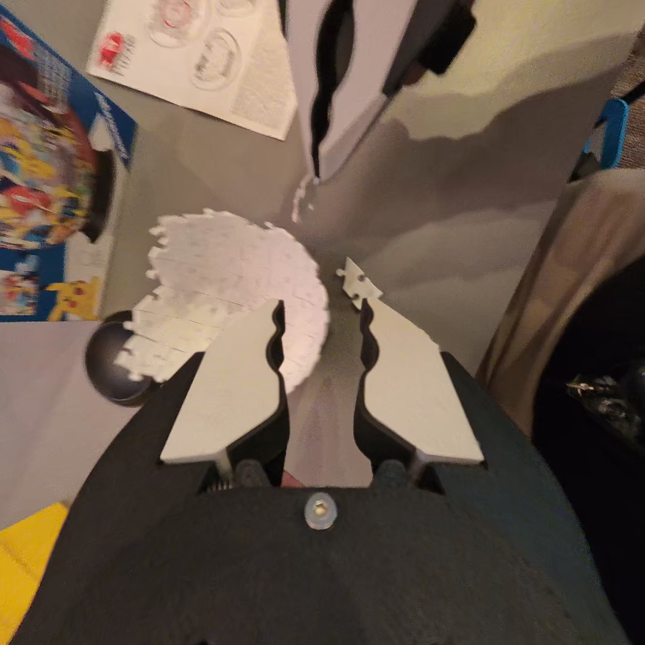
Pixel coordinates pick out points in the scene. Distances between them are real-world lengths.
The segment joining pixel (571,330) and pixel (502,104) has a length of seven inches.
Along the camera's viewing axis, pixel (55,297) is nine inches out.
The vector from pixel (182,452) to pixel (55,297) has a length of ten inches.
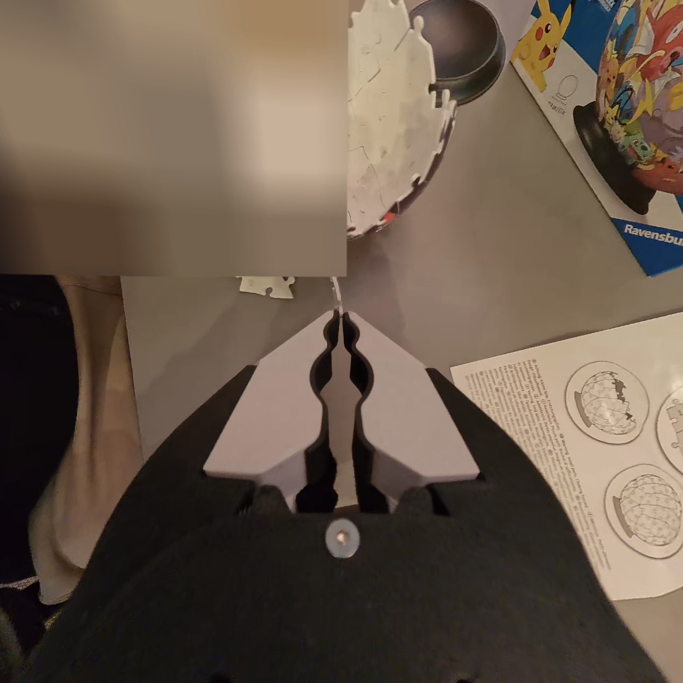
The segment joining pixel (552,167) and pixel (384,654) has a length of eleven inches.
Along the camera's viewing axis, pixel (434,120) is six inches out.
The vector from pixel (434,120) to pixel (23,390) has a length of twelve inches.
